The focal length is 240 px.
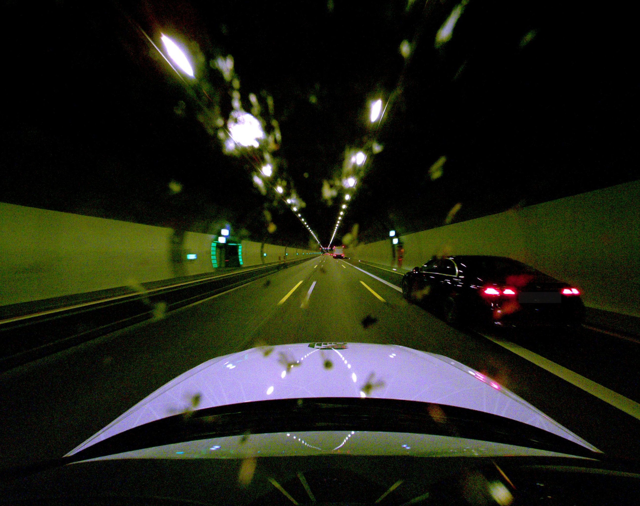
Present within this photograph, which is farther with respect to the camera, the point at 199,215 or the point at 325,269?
the point at 325,269

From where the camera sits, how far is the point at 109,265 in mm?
10733

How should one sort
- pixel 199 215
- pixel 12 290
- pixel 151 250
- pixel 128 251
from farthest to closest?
pixel 199 215
pixel 151 250
pixel 128 251
pixel 12 290

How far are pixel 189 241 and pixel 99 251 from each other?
21.4 feet

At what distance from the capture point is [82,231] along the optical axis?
31.2ft

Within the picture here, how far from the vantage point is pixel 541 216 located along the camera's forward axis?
769 cm

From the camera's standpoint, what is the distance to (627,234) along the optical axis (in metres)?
5.59

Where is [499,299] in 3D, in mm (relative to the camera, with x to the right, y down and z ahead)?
(2658, 717, 3631)

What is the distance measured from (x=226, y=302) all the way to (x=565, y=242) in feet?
34.2

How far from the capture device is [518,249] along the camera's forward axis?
885cm

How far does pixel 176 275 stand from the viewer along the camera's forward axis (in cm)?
1512

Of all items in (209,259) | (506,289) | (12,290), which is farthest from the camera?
(209,259)

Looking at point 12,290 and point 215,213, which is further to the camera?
point 215,213

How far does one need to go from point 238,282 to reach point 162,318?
5.74 metres

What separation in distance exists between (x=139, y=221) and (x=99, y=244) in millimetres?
2217

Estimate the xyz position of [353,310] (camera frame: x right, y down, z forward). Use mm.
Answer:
(773, 1568, 6404)

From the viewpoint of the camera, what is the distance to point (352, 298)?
823 cm

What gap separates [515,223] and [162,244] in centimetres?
1744

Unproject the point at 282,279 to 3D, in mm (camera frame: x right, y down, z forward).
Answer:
(-2489, 1647, 14318)

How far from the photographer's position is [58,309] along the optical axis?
710cm

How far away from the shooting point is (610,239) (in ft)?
19.5

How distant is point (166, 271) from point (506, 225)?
57.0 ft
